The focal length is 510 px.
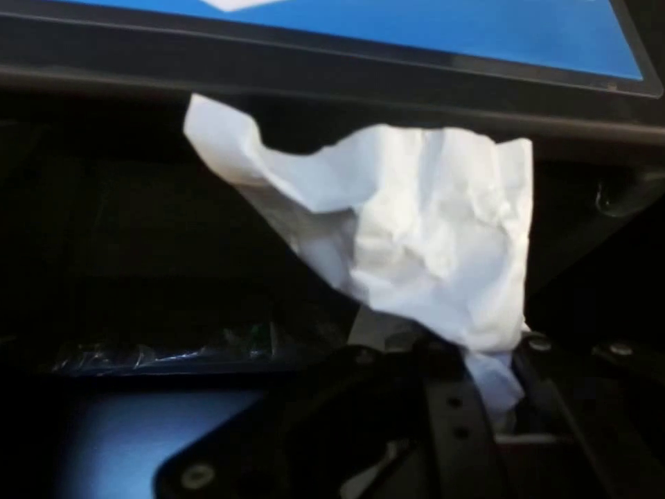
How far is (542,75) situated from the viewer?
0.163 metres

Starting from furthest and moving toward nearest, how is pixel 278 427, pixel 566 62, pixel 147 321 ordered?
pixel 147 321
pixel 566 62
pixel 278 427

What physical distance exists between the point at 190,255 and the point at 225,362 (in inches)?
4.43

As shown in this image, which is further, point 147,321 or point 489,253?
point 147,321

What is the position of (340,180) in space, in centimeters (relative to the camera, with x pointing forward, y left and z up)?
(12.0, -0.2, 1.6)

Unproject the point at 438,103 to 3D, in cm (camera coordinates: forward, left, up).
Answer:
(14.9, -3.2, 4.3)

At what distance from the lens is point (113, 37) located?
0.444 feet

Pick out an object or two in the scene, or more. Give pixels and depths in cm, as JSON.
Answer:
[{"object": "crumpled white paper", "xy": [434, 229], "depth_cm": 12.5}]

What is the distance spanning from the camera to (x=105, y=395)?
1.648 ft

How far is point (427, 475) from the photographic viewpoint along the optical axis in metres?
0.079

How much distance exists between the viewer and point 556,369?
0.120m

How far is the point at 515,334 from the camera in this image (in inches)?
5.09

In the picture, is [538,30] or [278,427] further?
[538,30]

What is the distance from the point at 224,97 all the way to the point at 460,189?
0.221ft

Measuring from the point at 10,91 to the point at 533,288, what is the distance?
0.303 meters

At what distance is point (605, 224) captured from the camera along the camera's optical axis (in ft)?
0.892

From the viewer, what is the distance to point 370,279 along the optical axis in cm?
12.5

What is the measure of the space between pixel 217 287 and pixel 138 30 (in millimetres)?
398
